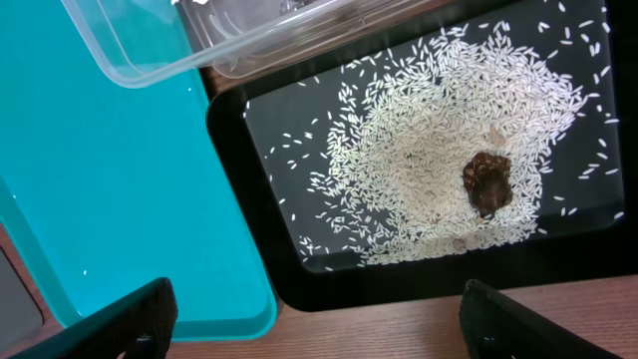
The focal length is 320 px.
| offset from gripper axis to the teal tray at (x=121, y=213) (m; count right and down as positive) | (-0.204, 0.101) |
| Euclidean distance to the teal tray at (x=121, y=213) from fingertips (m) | 0.313 |
